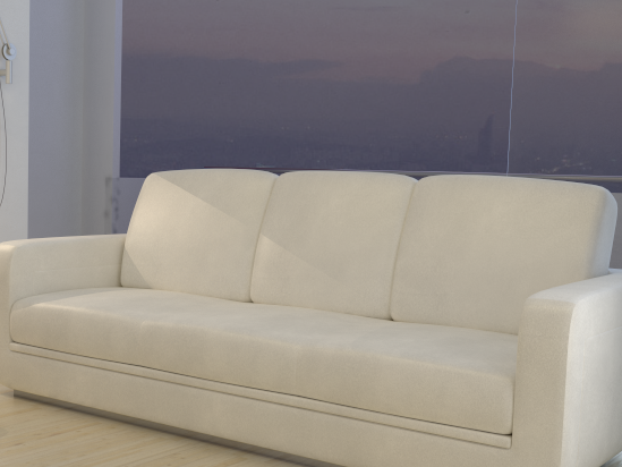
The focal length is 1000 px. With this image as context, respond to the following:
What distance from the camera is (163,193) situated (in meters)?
4.00

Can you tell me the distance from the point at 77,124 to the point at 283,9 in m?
3.99

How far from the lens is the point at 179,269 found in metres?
3.83

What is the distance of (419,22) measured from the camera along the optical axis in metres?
11.2

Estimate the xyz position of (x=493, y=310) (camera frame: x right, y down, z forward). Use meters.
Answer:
(0.56, 0.24, 3.15)

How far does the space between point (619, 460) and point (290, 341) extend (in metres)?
1.09

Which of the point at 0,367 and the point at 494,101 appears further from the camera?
the point at 494,101

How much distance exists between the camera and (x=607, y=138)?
5590 millimetres

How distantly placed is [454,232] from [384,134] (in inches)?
316

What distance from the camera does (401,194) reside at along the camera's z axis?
11.4 feet

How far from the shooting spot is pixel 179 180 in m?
3.98

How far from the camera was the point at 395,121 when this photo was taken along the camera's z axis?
1122 cm

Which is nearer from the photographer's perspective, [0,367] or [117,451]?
[117,451]

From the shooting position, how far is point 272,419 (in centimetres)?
295

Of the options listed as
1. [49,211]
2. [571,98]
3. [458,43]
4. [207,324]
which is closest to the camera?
[207,324]

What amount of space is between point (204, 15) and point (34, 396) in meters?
7.90

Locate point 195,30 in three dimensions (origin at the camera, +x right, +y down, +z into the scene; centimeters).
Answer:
(-125, -220, 1087)

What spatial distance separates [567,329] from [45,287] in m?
2.03

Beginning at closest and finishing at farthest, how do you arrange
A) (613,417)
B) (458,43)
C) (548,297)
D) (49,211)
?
1. (548,297)
2. (613,417)
3. (49,211)
4. (458,43)

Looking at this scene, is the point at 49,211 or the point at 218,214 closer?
the point at 218,214

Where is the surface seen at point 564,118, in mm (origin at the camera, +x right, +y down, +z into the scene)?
(1387, -630, 5710)

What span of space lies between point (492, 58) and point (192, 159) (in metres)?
3.47

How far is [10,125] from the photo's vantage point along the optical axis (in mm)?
4713
